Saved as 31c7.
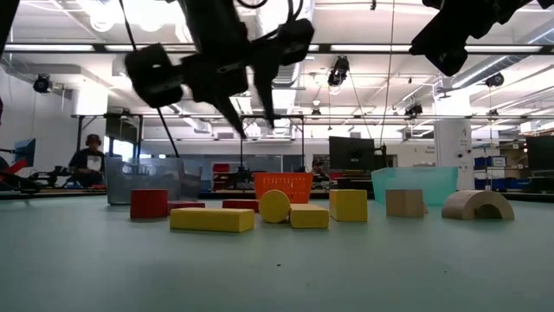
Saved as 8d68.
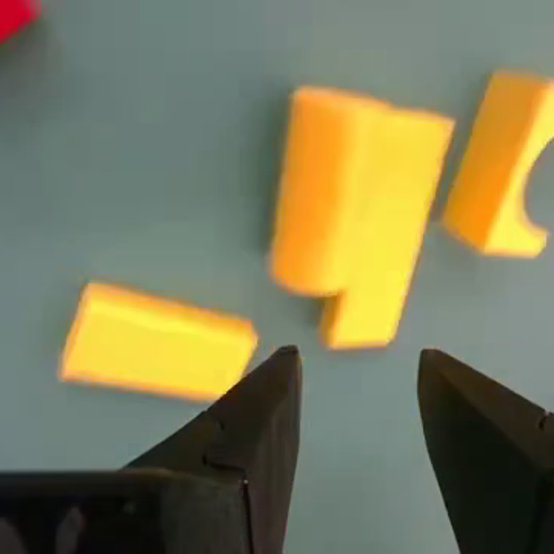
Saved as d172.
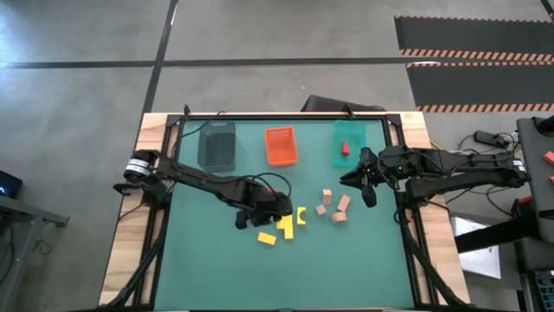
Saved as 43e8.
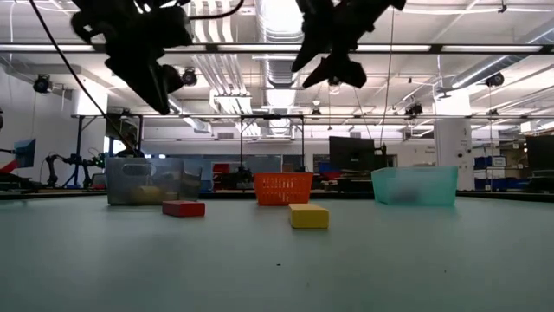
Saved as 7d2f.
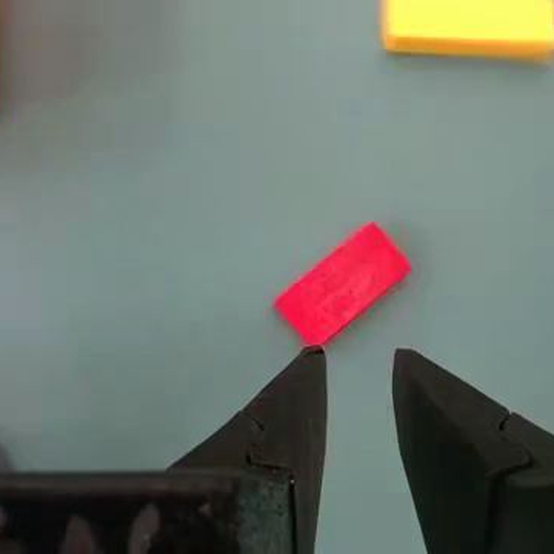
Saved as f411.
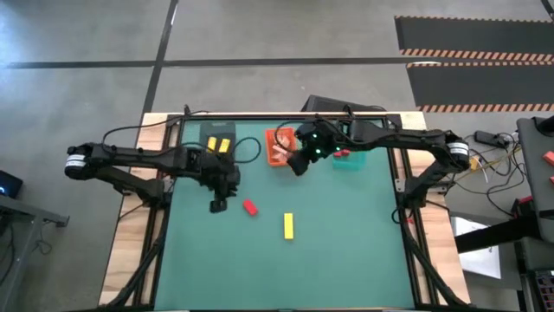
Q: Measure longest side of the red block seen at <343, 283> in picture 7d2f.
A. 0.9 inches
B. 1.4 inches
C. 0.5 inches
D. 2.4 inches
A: D.
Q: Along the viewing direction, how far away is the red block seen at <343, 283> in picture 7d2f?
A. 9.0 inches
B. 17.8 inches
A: A.
